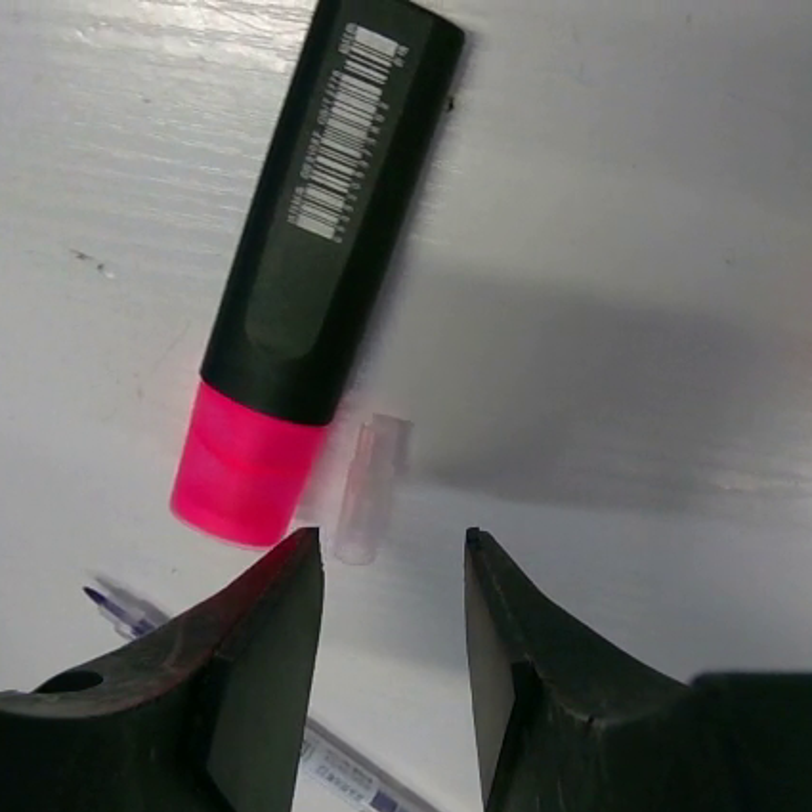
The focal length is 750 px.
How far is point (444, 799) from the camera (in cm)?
20.6
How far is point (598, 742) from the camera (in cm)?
4.3
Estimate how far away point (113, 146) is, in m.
0.138
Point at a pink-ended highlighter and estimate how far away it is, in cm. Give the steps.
Pixel: (367, 96)
Edge pixels: (239, 244), (377, 290)
Span in pixels = sqrt((377 - 239)^2 + (290 - 244)^2) = 145 px
Real span: about 2.5 cm
Distance = focal length * real span / span in pixels = 750 * 2.5 / 145 = 12.9 cm
